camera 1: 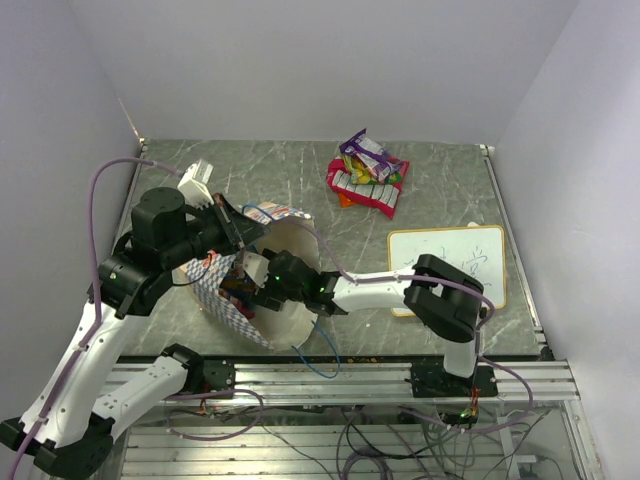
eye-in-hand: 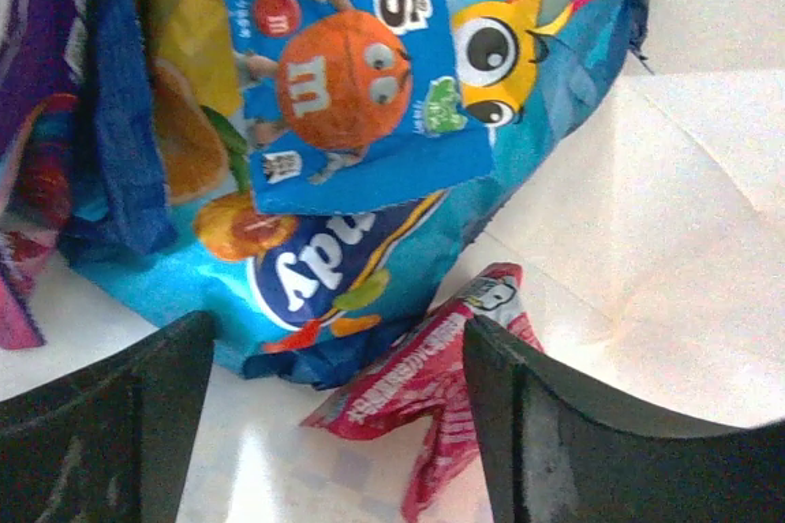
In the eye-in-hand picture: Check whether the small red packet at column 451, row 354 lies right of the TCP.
Yes
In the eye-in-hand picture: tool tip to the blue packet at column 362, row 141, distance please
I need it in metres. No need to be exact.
Approx. 0.05 metres
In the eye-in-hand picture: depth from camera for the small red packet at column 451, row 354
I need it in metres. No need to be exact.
Approx. 0.16 metres
